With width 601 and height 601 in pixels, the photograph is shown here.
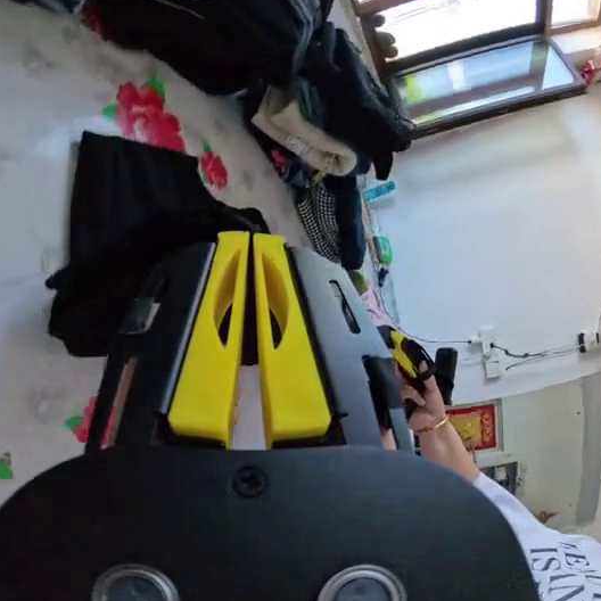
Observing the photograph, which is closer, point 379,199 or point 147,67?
point 147,67

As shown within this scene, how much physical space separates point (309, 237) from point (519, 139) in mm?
2382

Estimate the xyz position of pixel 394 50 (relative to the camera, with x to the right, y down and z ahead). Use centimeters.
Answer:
(86.1, -200.1, 208.1)

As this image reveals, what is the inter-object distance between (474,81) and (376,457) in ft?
10.641

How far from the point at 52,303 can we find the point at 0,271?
0.070 m

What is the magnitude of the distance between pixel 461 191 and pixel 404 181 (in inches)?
19.82

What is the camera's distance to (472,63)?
81.05 inches

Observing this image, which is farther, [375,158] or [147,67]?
[375,158]

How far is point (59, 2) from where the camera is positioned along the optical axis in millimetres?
231

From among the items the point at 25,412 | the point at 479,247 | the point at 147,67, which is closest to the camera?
the point at 25,412

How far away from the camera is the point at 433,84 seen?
7.515 feet

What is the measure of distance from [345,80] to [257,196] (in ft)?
1.194

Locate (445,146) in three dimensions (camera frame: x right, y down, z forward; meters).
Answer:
(1.304, -1.264, 2.433)

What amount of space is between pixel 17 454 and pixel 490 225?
9.276 feet

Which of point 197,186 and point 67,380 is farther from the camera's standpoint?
point 197,186

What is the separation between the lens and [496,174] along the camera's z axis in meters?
2.257

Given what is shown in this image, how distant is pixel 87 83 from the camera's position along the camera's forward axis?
0.327 metres

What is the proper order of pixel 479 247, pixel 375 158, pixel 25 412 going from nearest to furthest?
pixel 25 412 → pixel 375 158 → pixel 479 247

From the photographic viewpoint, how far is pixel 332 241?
1118 millimetres

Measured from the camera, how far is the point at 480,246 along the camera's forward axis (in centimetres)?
232.8

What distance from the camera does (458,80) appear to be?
2208mm

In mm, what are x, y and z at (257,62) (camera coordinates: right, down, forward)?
(-81, -505, 556)

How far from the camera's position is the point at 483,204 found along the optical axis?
7.613 feet
